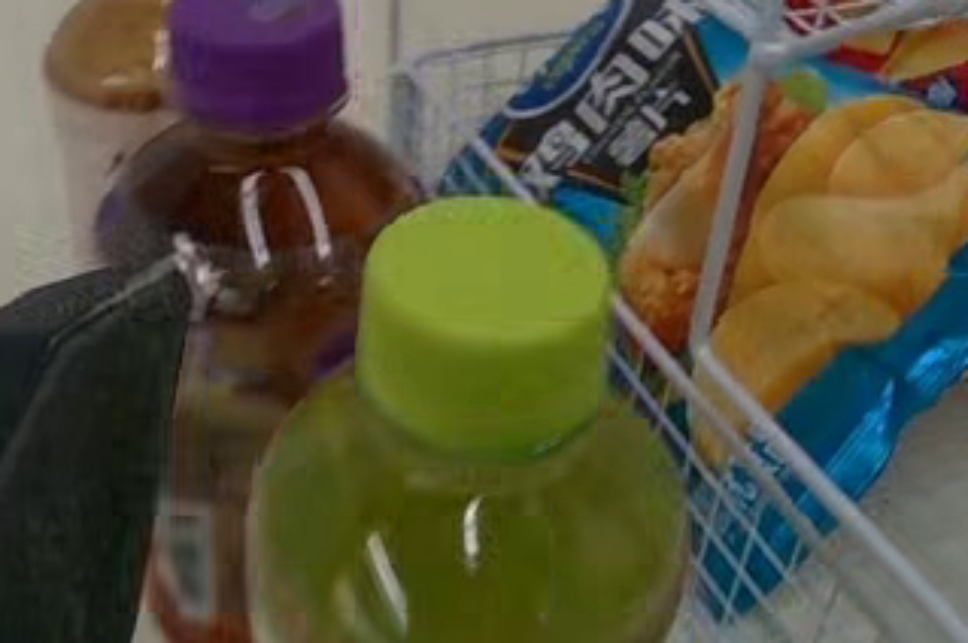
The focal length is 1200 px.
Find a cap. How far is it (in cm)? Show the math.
Pixel: (484, 310)
Edge pixels: (477, 450), (489, 198)
Apparent span = √((489 - 477)² + (450 - 198)²) = 252 px
Actual span ≈ 2.9 cm
Distance = focal length × actual span / apparent span = 1200 × 2.9 / 252 = 13.8 cm
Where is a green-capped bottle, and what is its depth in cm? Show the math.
Pixel: (471, 526)
Edge pixels: (250, 552), (684, 552)
Apparent span = 684 - 250 = 434 px
Actual span ≈ 5.6 cm
Distance = focal length × actual span / apparent span = 1200 × 5.6 / 434 = 15.5 cm
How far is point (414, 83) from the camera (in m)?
0.395
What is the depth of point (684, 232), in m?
0.295
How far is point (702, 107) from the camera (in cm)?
30.2
